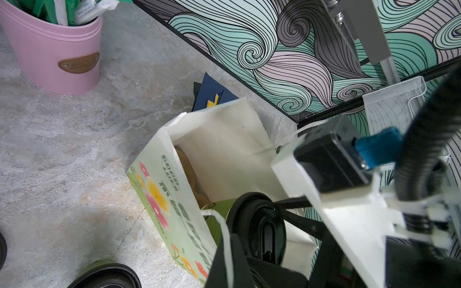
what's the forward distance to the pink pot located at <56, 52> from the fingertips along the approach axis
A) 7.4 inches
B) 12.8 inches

A)

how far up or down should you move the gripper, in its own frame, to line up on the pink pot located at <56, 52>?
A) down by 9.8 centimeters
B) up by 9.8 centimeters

B)

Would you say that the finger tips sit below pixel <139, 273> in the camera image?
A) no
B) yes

A)

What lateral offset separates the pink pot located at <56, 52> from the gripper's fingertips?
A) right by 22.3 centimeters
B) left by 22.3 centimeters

B)

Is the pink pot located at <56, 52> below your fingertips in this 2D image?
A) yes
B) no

B)

